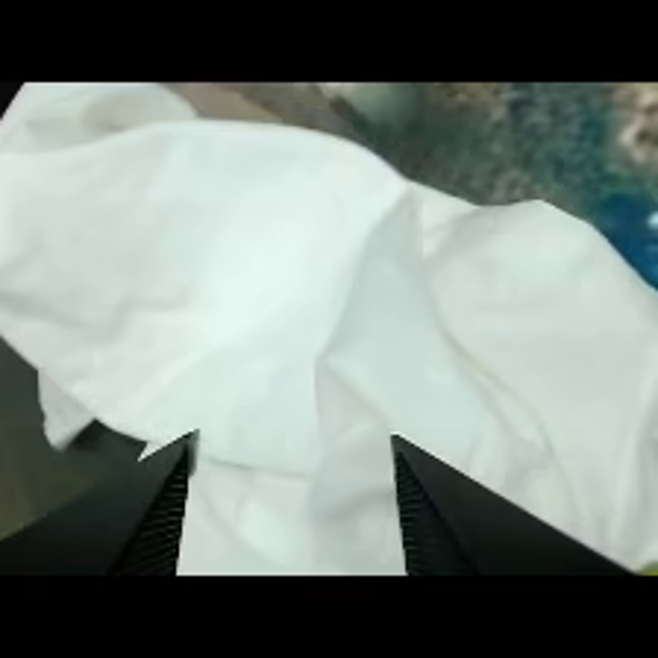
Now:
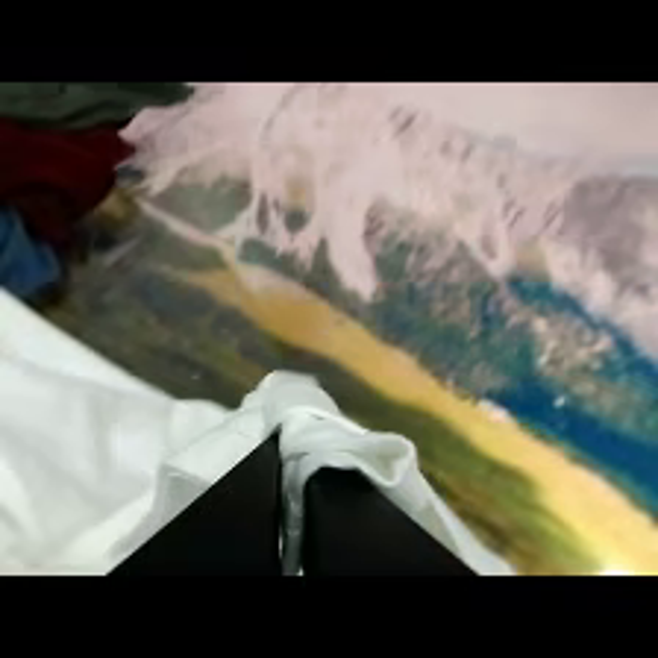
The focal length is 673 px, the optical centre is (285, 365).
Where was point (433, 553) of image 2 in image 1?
on the gripper
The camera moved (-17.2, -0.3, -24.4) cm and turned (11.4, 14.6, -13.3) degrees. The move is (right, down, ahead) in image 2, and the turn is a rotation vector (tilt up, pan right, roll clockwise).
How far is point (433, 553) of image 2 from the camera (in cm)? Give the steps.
In image 1: it moves with the camera, so can't triangulate
Depth ≈ 12.8 cm
